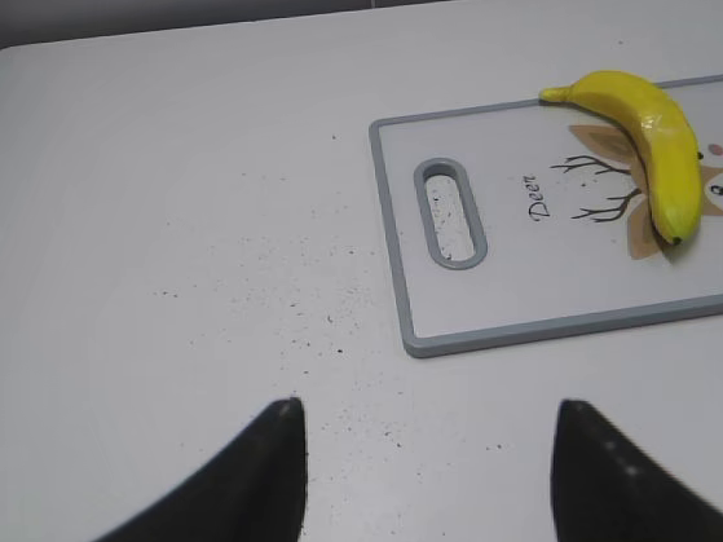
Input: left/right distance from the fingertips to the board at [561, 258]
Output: Right 0.094 m
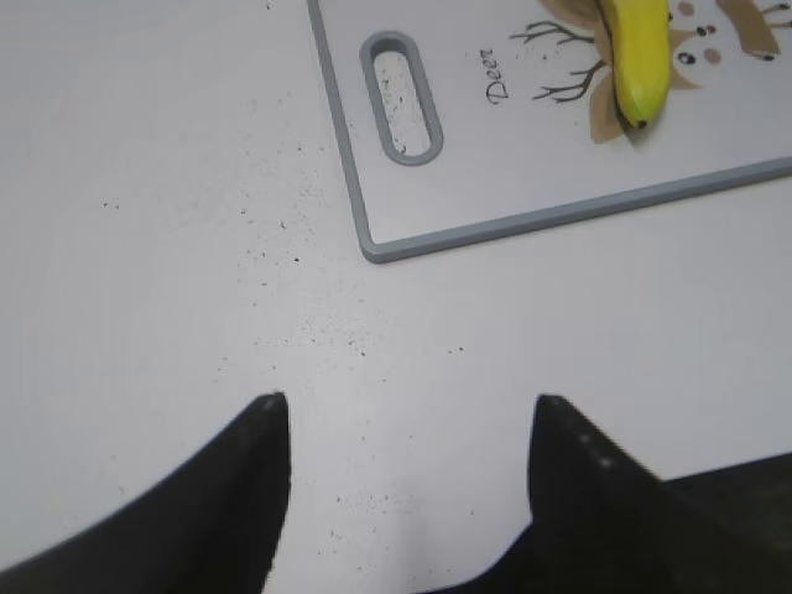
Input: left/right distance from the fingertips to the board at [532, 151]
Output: Right 0.082 m
